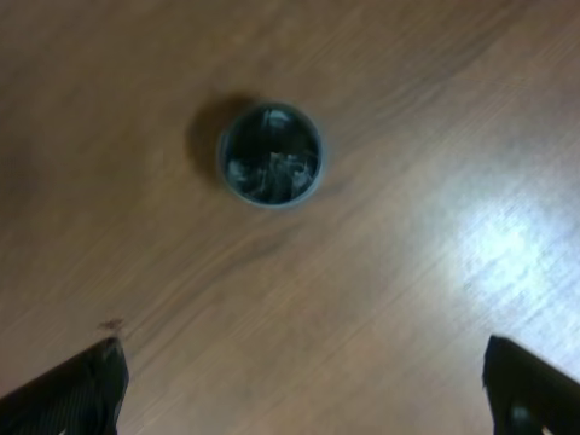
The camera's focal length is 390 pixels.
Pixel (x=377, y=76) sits 216 mm from the camera.
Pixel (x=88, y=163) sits 208 mm from the camera.
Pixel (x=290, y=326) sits 233 mm from the camera.
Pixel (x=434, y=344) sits 245 mm from the camera.
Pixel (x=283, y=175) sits 195 mm from the camera.
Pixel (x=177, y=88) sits 207 mm from the camera.
